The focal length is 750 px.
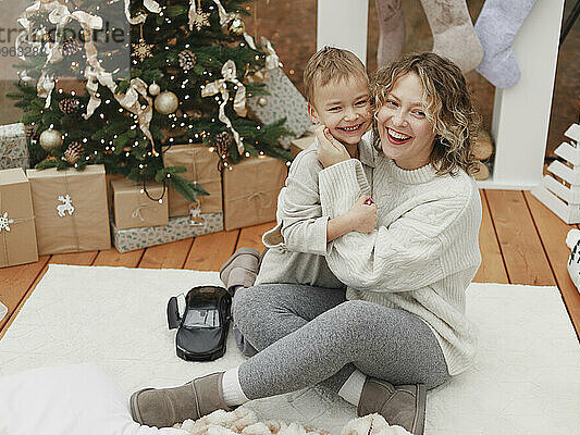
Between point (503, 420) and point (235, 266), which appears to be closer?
point (503, 420)

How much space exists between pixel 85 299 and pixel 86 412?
711 mm

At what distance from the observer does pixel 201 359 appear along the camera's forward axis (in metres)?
2.01

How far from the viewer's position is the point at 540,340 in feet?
7.01

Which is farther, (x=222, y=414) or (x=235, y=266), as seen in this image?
(x=235, y=266)

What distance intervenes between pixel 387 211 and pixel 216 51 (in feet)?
3.56

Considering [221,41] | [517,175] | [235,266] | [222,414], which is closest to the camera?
[222,414]

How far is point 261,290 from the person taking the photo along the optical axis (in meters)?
1.94

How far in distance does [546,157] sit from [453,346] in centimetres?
215

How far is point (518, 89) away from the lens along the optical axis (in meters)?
3.13

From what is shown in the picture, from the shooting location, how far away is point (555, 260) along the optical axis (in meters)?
2.65

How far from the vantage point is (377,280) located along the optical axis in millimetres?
1669

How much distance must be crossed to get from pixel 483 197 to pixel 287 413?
5.68 ft

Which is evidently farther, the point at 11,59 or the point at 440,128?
the point at 11,59

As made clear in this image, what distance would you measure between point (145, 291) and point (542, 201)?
5.64ft

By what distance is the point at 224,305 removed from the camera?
2.16 meters

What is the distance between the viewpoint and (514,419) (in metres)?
1.81

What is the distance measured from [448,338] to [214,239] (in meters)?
1.22

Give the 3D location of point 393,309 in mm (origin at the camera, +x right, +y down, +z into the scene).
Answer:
(239, 213, 1741)

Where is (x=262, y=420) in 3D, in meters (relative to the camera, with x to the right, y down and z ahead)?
(-0.06, 0.48, 1.77)

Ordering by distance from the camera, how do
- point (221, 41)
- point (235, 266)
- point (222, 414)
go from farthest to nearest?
point (221, 41) > point (235, 266) > point (222, 414)

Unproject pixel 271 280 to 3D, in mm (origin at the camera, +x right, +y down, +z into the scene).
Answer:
(-49, 165, 1990)

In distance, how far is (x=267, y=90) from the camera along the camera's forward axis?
9.21 feet
